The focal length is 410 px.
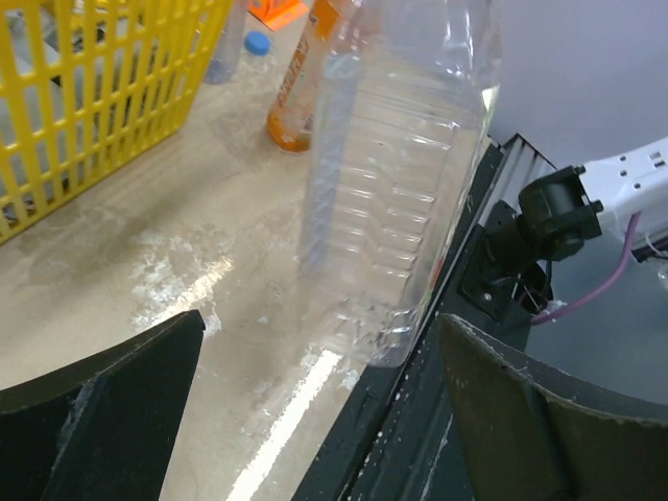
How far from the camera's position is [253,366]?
35.7 cm

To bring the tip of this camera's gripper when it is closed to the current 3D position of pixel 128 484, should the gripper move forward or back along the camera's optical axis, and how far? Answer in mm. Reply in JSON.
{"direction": "back", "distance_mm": 52}

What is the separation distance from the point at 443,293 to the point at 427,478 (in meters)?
0.20

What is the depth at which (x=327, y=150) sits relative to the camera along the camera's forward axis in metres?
0.20

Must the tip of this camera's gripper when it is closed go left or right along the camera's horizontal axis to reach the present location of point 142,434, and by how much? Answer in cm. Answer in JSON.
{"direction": "left", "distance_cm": 4.3}

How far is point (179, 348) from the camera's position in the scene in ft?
0.41

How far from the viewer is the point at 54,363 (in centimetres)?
29.6

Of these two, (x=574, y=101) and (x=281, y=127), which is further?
(x=574, y=101)

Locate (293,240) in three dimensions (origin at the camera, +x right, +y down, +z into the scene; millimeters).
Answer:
(-50, -14, 433)

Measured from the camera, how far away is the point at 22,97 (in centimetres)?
21.2

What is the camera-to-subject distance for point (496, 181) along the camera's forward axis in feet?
2.14

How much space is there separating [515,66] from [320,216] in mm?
605

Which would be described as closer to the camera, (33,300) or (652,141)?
(33,300)

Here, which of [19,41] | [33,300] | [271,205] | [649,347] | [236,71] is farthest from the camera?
[649,347]

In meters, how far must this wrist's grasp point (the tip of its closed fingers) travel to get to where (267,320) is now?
0.24

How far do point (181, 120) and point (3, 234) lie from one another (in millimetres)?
184

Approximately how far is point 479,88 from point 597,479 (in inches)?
6.15

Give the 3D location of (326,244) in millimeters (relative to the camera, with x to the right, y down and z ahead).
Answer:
(-8, -5, 226)

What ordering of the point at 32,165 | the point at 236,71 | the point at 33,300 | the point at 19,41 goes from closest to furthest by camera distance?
the point at 19,41
the point at 32,165
the point at 33,300
the point at 236,71

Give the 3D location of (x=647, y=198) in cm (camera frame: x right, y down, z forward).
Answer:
(30.5, -5.5, 39.9)

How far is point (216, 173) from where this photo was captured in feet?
1.41

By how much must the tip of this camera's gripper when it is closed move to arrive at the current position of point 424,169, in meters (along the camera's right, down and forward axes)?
(0.047, -0.064, 0.043)

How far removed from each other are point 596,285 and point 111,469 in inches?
27.78

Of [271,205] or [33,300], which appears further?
[271,205]

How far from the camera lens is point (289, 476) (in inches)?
13.02

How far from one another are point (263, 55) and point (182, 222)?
0.28 metres

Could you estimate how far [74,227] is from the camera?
34.4cm
